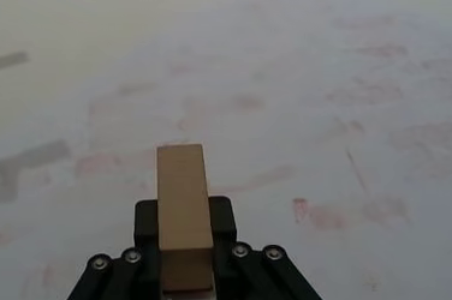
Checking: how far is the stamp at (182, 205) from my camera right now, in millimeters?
~167 mm
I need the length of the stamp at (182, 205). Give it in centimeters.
~5.5 cm
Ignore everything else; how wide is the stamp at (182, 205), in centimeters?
~1.8 cm
